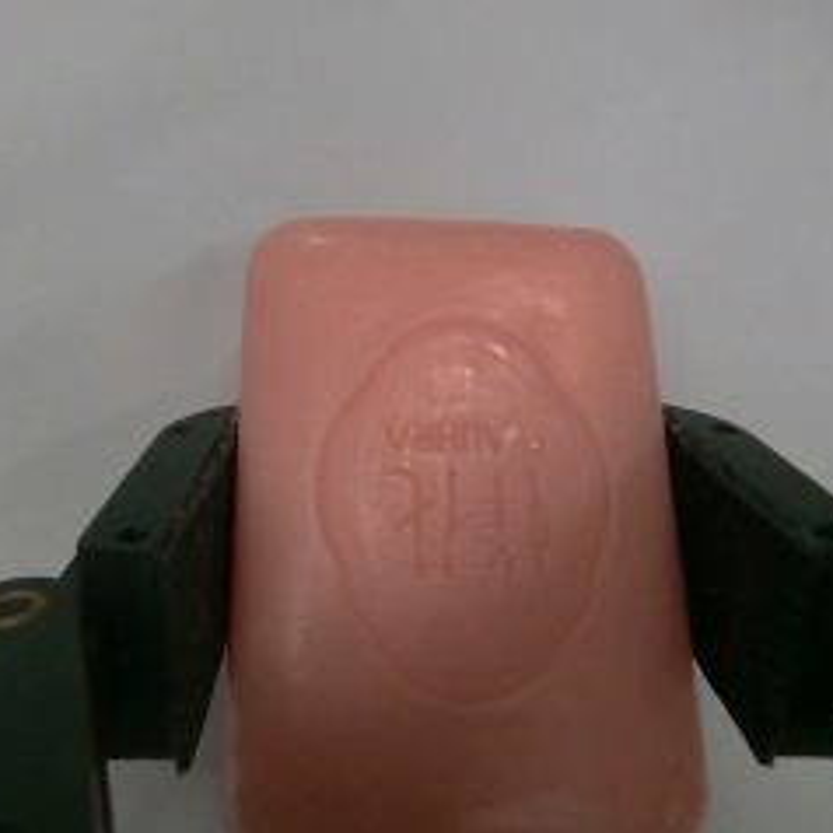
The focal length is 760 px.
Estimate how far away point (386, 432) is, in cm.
8.2
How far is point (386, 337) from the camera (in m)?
0.086
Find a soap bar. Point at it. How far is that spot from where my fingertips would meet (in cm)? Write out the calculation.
Where the fingertips would meet: pixel (432, 470), depth: about 11.4 cm
Soap bar: pixel (463, 656), depth: about 7.7 cm
Ahead = object depth - fingertip depth = 7.7 - 11.4 = -3.7 cm
Right of the fingertips: about 0.0 cm
Down from the fingertips: about 1.6 cm
Distance = sqrt(ahead^2 + right^2 + down^2) = sqrt((-3.7)^2 + 0.0^2 + 1.6^2) = 4.0 cm
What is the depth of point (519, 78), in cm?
13.9
